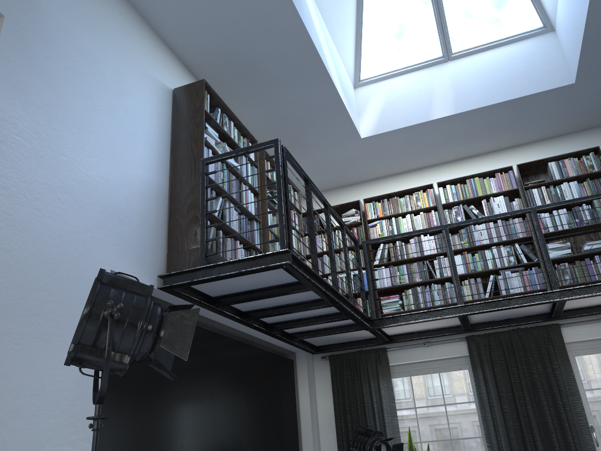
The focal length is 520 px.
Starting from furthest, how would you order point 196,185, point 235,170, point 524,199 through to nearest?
point 524,199 → point 235,170 → point 196,185

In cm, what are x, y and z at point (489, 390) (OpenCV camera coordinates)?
(191, 188, 526)

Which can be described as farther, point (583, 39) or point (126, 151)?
point (583, 39)

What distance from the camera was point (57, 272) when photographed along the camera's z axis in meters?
2.67

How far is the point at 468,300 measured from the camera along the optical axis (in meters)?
5.54

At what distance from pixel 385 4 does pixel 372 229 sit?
8.32 feet

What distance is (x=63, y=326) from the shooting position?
2.63 metres

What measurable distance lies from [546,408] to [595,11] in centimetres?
365

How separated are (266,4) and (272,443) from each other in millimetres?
3882

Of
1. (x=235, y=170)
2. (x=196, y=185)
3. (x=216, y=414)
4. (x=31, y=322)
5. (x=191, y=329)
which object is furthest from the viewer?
(x=235, y=170)

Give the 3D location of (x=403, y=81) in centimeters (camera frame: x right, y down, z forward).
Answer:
(118, -142, 597)

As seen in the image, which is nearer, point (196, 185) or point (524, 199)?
point (196, 185)

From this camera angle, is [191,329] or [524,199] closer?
[191,329]

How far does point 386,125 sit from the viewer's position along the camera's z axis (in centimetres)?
582

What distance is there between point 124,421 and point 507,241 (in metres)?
4.26

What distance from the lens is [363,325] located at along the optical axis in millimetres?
4921

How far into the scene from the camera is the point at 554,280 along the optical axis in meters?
4.70

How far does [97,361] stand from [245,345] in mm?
2975

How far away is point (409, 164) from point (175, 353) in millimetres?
4988

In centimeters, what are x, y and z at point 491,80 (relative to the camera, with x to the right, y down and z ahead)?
(205, -134, 558)

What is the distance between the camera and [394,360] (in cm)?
582

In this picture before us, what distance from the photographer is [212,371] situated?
4.13 meters

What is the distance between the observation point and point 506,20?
5567mm
